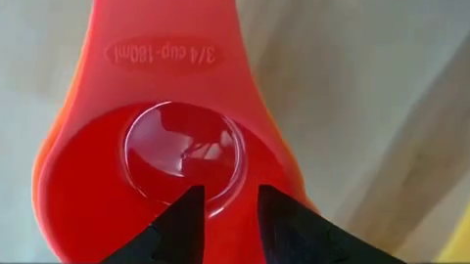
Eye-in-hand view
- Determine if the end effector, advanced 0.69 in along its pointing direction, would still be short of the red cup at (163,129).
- yes
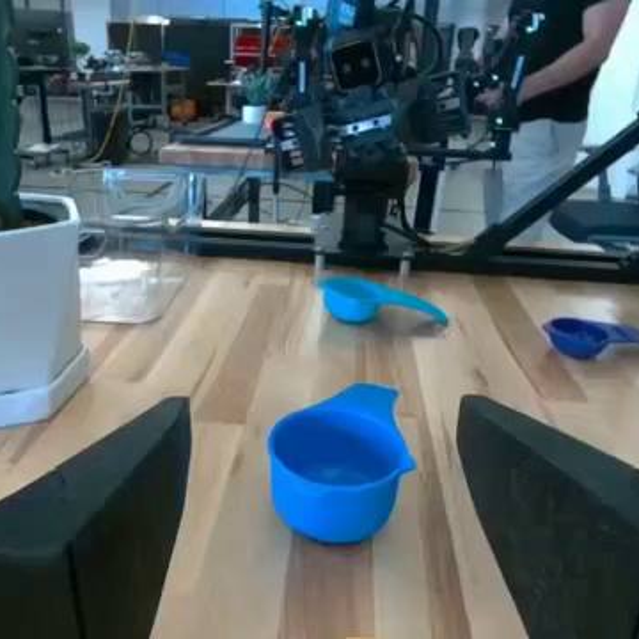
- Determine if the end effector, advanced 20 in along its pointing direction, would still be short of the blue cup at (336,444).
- no
